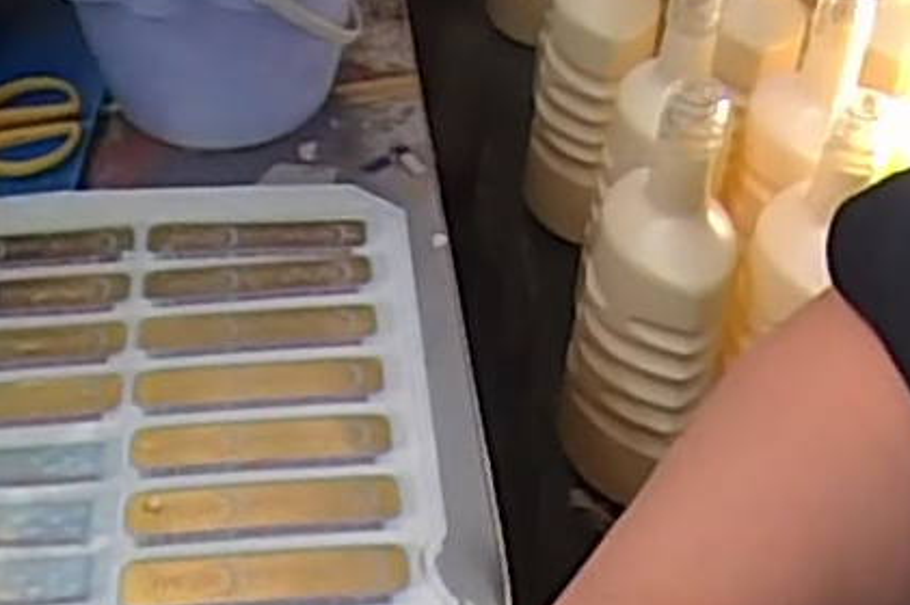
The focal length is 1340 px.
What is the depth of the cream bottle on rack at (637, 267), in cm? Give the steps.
Endpoints: (698, 80), (613, 502)
Physical size ≈ 23.0 cm
Size in pixels = sqrt((698 - 613)^2 + (502 - 80)^2) = 430 px
Depth = focal length * physical size / size in pixels = 1340 * 23.0 / 430 = 71.7 cm
